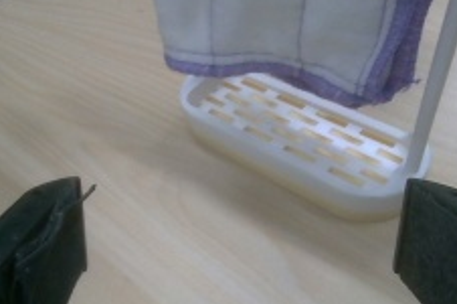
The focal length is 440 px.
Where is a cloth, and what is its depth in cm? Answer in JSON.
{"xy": [296, 5], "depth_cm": 18.2}
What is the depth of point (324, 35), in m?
0.183
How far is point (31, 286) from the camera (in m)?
0.069
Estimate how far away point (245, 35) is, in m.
0.205
